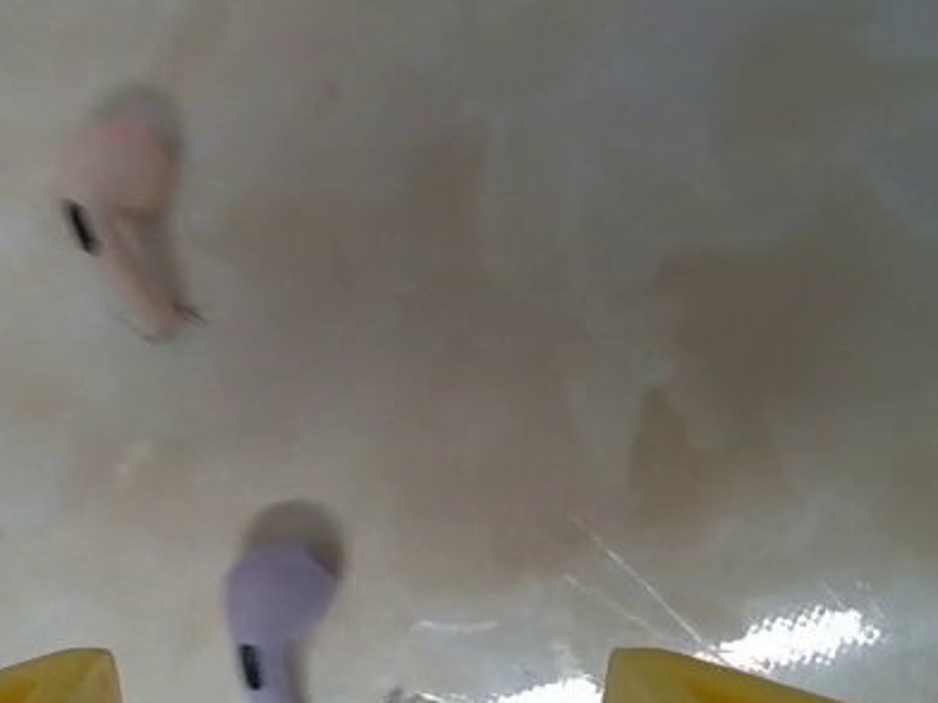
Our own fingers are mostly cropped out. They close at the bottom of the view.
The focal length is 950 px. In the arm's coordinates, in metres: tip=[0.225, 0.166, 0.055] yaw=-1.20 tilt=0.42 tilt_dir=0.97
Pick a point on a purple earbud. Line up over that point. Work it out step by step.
Purple earbud: pixel (278, 591)
Going straight down, the gripper lands at: (438, 545)
Gap right in the picture ≈ -0.022 m
Gap up in the picture ≈ -0.005 m
Picture right, in the arm's axes = (cos(yaw), sin(yaw)) = (cos(-1.20), sin(-1.20)) = (0.362, -0.932)
Picture up, in the arm's axes = (-sin(yaw), cos(yaw)) = (0.932, 0.362)
Move = gap right · picture right + gap up · picture up = -0.022 · (0.362, -0.932) + (-0.005) · (0.932, 0.362) = (-0.013, 0.019) m
New position = tip + move = (0.225, 0.166) + (-0.013, 0.019) = (0.212, 0.185) m
Distance to move = √((-0.013)² + 0.019²) = 0.023 m
Lined up to begin with (within 0.02 m)? 0.023 ≥ 0.02, so no
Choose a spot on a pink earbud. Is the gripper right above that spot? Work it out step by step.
Pink earbud: pixel (120, 163)
Going straight down, the gripper lands at: (438, 545)
Gap right in the picture ≈ -0.046 m
Gap up in the picture ≈ 0.056 m
Picture right, in the arm's axes = (cos(yaw), sin(yaw)) = (cos(-1.20), sin(-1.20)) = (0.362, -0.932)
Picture up, in the arm's axes = (-sin(yaw), cos(yaw)) = (0.932, 0.362)
Move = gap right · picture right + gap up · picture up = -0.046 · (0.362, -0.932) + 0.056 · (0.932, 0.362) = (0.036, 0.063) m
New position = tip + move = (0.225, 0.166) + (0.036, 0.063) = (0.261, 0.229) m
Distance to move = √(0.036² + 0.063²) = 0.073 m
Lined up (within 0.02 m)? 0.073 ≥ 0.02, so no
